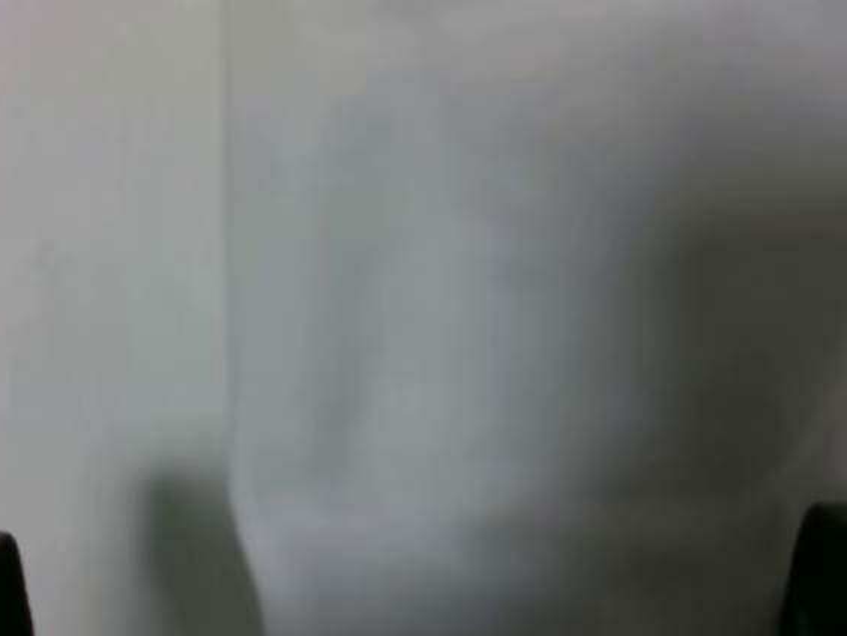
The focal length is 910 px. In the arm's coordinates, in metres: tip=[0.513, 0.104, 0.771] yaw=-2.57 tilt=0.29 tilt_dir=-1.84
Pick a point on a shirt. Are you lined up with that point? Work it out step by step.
Shirt: at (487, 375)
Where the gripper would land: (367, 530)
Gap right in the image ~ 0.018 m
Gap up in the image ~ 0.025 m
Image right, in the arm's axes = (cos(yaw), sin(yaw)) = (cos(-2.57), sin(-2.57)) = (-0.841, -0.541)
Image up, in the arm's axes = (-sin(yaw), cos(yaw)) = (0.541, -0.841)
Move = gap right * image right + gap up * image up = 0.018 * (-0.841, -0.541) + 0.025 * (0.541, -0.841) = (-0.002, -0.031) m
Goal = tip + move = (0.513, 0.104) + (-0.002, -0.031) = (0.511, 0.073) m
Length of the move = sqrt((-0.002)**2 + (-0.031)**2) = 0.031 m
Lined up (within 0.02 m)? 0.031 >= 0.02, so no
